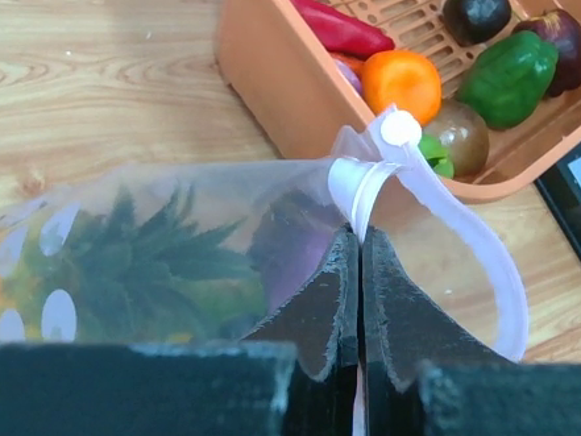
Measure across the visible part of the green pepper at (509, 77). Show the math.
Actual size ≈ 6.9 cm
Opposite edges: (477, 56), (541, 99)
Apparent size = √((541 − 477)² + (99 − 56)²) = 77 px
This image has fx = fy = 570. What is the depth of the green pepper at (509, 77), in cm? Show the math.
Distance from the camera = focal length × actual size ÷ apparent size = 570 × 6.9 ÷ 77 = 51.1 cm
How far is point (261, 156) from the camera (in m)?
0.472
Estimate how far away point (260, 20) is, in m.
0.361
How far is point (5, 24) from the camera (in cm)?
42.8
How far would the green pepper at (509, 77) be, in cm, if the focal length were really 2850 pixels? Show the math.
Distance from the camera = focal length × actual size ÷ apparent size = 2850 × 6.9 ÷ 77 = 255.4 cm
